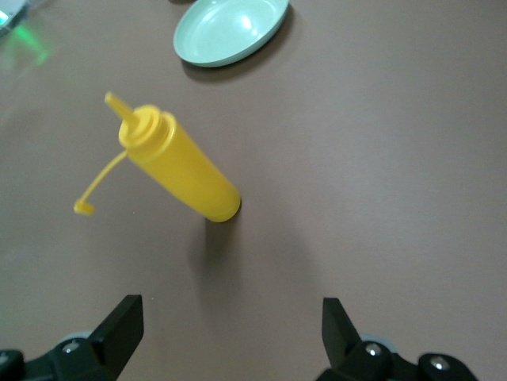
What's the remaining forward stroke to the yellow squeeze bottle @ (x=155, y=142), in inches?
3.2in.

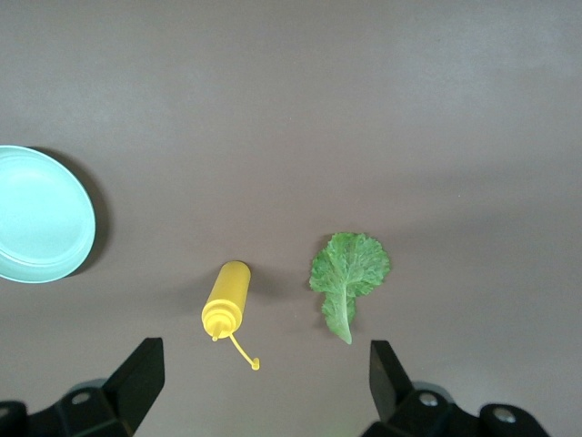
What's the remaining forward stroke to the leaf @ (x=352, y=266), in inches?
14.2in.

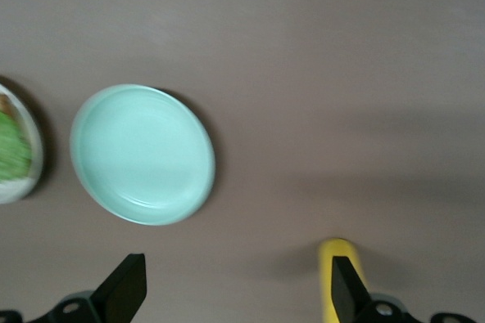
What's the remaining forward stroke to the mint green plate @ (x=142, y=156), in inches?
11.4in.

